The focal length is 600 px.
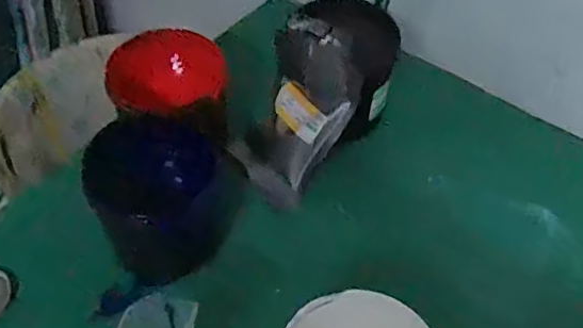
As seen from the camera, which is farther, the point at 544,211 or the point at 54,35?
the point at 54,35

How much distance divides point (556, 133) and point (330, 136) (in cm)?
24.4

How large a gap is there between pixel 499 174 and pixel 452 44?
0.26m

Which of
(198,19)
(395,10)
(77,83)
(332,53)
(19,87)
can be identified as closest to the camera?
(332,53)

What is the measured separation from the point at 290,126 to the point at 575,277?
337 millimetres

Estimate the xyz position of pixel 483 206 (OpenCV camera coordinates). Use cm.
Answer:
(20.5, 4.5, 64.7)

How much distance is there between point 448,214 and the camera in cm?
64.3

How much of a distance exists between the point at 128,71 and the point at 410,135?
306 mm

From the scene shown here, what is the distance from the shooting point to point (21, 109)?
122.9 cm

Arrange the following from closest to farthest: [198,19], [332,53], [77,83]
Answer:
[332,53], [77,83], [198,19]

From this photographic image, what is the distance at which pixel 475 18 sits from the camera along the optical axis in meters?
0.79

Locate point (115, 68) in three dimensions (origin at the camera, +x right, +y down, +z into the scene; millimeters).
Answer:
(-181, -98, 613)

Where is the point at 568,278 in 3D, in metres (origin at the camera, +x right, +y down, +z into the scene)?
(0.289, 0.119, 0.631)

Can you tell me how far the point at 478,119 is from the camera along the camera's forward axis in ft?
2.14

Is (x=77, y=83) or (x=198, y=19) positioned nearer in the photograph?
(x=77, y=83)

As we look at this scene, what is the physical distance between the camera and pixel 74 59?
132.7 centimetres

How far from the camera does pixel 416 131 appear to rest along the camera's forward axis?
2.136ft

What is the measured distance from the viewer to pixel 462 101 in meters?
0.65

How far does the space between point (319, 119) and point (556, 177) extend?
0.26m

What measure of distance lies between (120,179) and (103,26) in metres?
0.94

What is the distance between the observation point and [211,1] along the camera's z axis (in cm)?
150.3

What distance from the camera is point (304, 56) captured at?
61.8cm

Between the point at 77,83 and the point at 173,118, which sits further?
the point at 77,83
